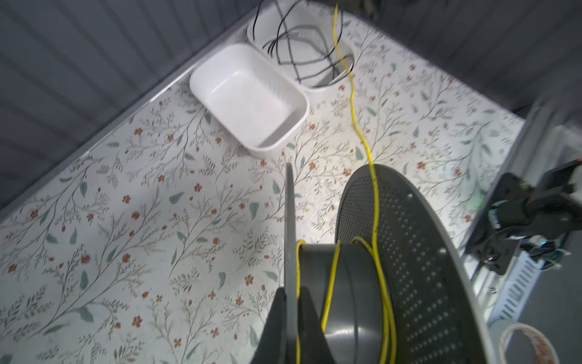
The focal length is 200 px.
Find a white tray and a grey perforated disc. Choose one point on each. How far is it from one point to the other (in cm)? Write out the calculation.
White tray: at (257, 102), depth ≈ 48.4 cm
Grey perforated disc: at (441, 331), depth ≈ 8.1 cm
Offset across the image ≈ 26.9 cm
Depth offset = 48.4 − 8.1 = 40.3 cm
Straight-line distance = √(offset across the image² + depth offset²) = √(26.9² + 40.3²) = 48.5 cm
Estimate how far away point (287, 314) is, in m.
0.07
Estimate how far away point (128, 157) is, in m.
0.44
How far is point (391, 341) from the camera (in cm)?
10.7
